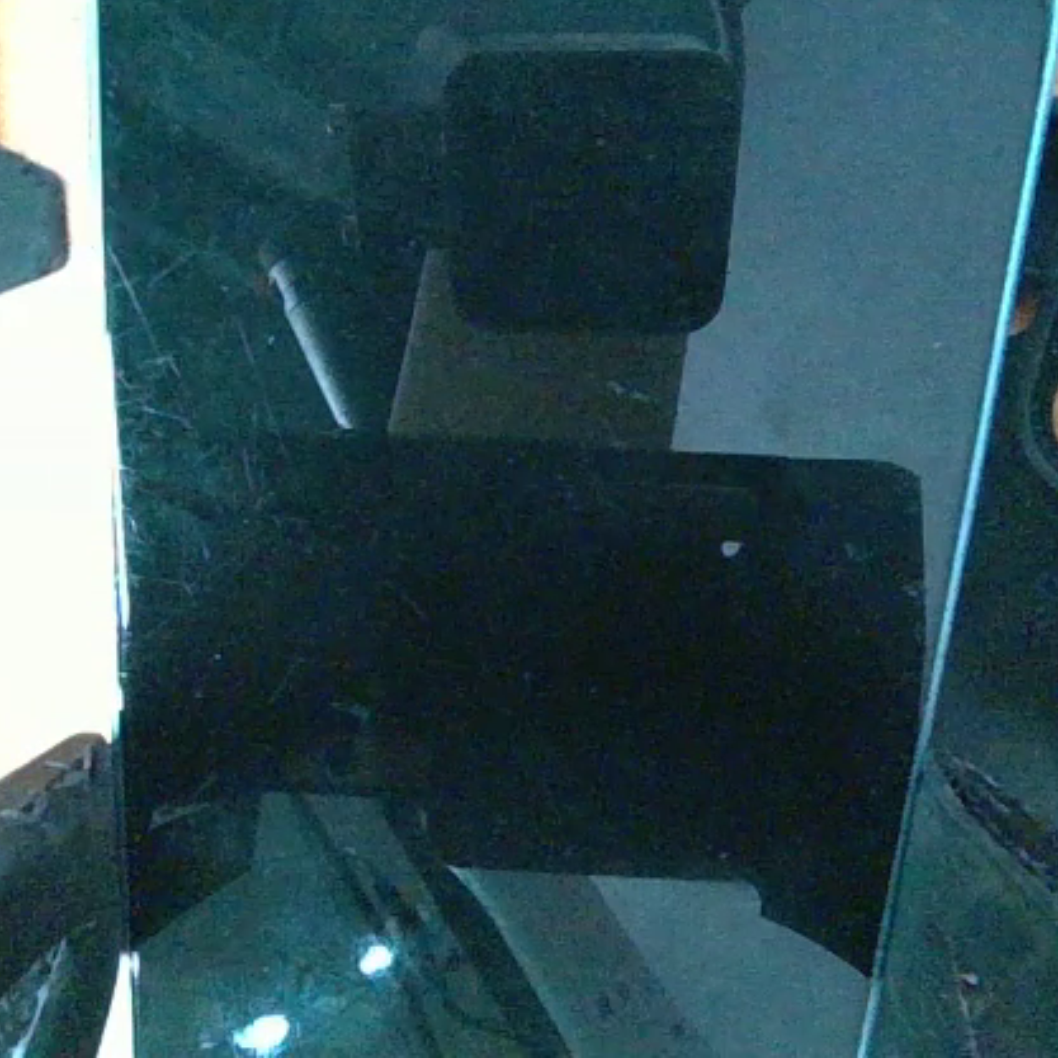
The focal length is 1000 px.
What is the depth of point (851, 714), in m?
0.083
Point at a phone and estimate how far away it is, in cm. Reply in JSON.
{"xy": [567, 194], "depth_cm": 7.6}
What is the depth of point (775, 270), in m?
0.076
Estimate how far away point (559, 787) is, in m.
0.085
